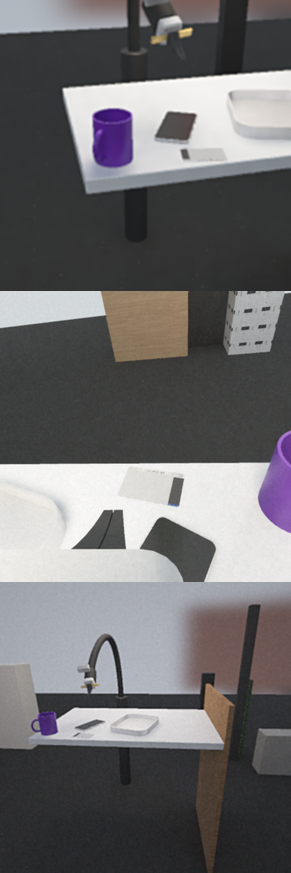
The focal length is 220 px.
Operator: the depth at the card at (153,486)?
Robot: 0.31 metres
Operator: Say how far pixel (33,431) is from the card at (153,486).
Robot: 1.65 metres
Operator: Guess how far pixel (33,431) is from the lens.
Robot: 1.71 metres
